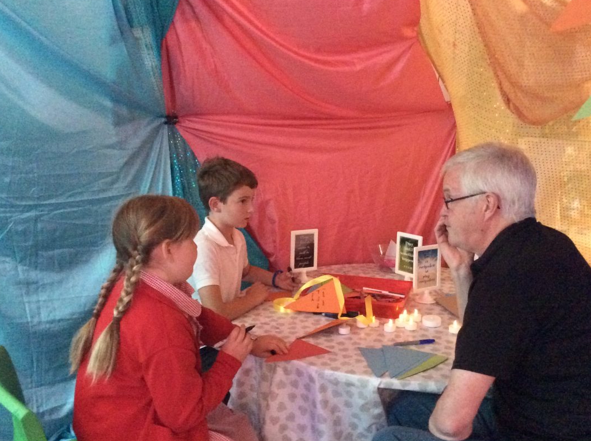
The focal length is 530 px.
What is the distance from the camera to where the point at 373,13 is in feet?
8.27

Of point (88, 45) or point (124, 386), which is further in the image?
point (88, 45)

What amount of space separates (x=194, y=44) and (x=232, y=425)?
161 centimetres

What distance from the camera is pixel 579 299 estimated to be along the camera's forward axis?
1295 millimetres

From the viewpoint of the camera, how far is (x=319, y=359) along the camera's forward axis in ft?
5.35

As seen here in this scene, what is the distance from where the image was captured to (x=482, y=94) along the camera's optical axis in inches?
100.0

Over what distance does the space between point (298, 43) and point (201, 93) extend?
0.51 meters

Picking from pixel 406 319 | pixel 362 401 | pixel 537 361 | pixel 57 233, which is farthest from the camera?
pixel 57 233

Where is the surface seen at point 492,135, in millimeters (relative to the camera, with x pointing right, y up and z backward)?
(960, 415, -2556)

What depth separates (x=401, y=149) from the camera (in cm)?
285

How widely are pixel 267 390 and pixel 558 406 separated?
84 centimetres

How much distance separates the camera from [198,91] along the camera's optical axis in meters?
2.42

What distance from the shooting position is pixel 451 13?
8.17 ft

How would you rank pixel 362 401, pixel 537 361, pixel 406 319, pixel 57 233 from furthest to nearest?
pixel 57 233, pixel 406 319, pixel 362 401, pixel 537 361

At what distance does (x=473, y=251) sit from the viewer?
5.33 feet

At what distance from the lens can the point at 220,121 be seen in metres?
2.51

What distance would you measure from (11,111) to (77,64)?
317mm

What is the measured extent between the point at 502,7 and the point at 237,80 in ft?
4.05

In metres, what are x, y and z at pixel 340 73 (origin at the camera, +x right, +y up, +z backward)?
(0.22, 0.71, -2.56)

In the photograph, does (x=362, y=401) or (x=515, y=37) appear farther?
(x=515, y=37)

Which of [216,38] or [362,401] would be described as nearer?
[362,401]

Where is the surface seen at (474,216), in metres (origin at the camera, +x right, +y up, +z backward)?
(0.51, 0.01, -1.50)

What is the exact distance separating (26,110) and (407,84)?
1763mm
